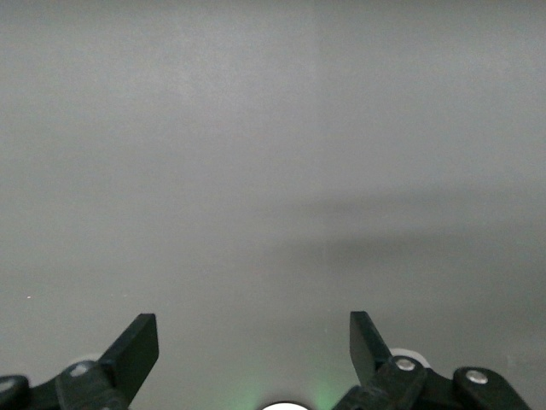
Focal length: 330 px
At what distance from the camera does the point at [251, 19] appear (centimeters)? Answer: 50.3 cm.
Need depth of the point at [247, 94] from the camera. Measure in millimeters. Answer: 530 mm.
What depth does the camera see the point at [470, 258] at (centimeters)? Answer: 59.2 cm.
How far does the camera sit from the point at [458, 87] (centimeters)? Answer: 52.1 cm.
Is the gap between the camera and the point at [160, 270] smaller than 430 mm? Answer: No.
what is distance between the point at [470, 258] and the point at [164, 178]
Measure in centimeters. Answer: 56.1 cm.
